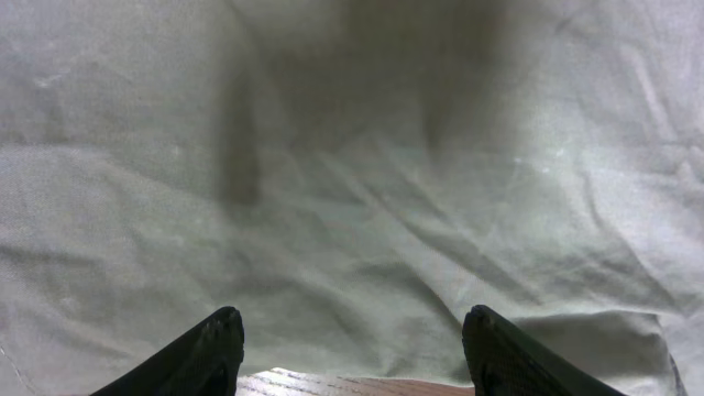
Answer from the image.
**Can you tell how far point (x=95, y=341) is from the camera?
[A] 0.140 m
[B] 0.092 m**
A

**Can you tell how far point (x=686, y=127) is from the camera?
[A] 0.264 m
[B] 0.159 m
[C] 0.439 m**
B

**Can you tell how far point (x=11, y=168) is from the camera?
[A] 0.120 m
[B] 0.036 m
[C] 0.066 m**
A

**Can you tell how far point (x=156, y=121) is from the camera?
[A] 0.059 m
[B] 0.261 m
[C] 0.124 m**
C

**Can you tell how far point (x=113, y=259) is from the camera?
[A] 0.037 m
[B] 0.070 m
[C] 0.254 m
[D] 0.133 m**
D

